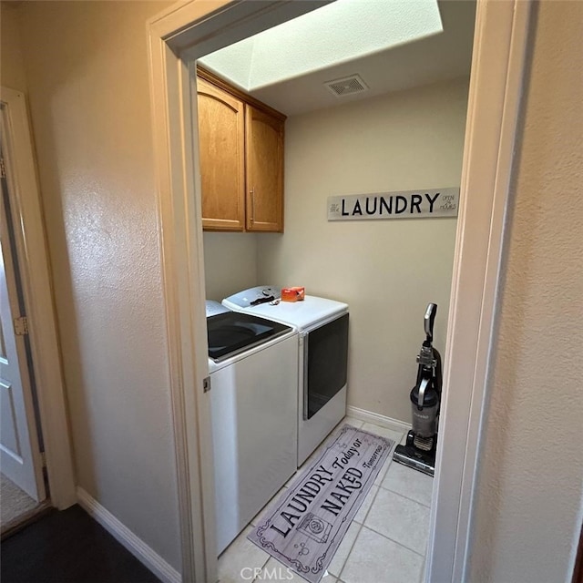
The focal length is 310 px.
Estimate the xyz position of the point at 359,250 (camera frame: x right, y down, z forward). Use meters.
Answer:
(0.49, -0.30, 2.26)

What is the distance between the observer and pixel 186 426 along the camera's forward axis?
1.11 metres

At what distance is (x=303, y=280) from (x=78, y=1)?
1.89 m

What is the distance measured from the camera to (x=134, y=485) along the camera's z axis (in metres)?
1.38

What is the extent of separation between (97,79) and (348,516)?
2.24 m

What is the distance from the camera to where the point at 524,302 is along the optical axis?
542 mm

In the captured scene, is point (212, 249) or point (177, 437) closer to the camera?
point (177, 437)

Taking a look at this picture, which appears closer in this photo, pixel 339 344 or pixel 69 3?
pixel 69 3

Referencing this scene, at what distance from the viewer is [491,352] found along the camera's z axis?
1.88ft

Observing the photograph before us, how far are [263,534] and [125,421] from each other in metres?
0.89

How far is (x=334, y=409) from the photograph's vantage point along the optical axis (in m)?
2.32

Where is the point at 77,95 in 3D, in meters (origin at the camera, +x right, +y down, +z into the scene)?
(-0.80, -0.74, 1.18)

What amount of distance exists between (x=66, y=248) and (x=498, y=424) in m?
1.68

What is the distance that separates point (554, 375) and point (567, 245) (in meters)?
0.22

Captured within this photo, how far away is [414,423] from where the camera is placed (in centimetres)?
206

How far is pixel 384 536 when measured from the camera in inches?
60.8

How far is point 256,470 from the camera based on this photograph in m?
1.57

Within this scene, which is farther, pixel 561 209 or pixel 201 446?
pixel 201 446

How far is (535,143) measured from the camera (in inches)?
19.9

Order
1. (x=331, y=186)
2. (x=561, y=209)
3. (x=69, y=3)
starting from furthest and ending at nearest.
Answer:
1. (x=331, y=186)
2. (x=69, y=3)
3. (x=561, y=209)

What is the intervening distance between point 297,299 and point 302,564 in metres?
1.47

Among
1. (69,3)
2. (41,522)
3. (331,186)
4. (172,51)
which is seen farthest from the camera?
(331,186)

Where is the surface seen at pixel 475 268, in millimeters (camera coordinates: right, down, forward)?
(329, -41, 557)
